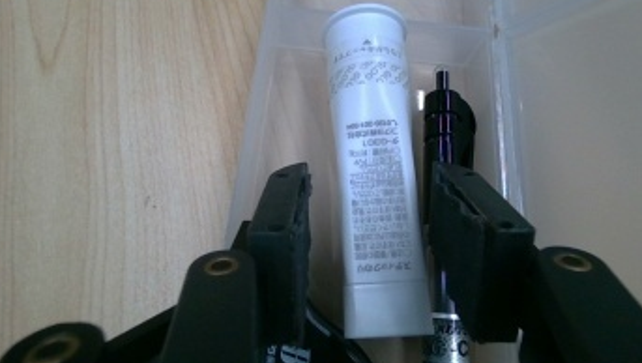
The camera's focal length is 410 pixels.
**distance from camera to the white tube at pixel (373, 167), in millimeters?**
Looks like 94 millimeters.

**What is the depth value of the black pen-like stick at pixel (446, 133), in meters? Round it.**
Roughly 0.11 meters.

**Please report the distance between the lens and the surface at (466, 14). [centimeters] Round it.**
15 centimeters or so.

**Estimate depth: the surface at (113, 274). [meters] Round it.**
I'd say 0.12 meters.

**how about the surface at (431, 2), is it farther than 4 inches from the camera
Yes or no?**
yes

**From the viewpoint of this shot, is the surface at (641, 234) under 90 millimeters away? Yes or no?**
no

